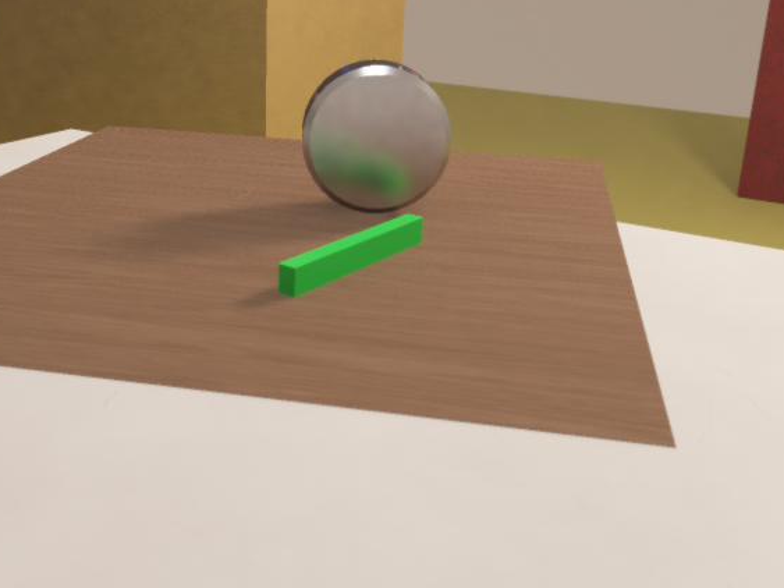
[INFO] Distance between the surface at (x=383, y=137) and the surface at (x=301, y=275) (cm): 14.3 cm
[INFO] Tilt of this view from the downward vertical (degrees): 69°
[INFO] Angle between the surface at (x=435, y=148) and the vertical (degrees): 0°
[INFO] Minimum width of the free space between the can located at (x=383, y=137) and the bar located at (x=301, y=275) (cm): 4.4 cm
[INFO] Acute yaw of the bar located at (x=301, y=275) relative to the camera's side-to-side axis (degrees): 57°
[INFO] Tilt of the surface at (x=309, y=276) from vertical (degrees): 0°
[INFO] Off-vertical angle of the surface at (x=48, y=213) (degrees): 90°
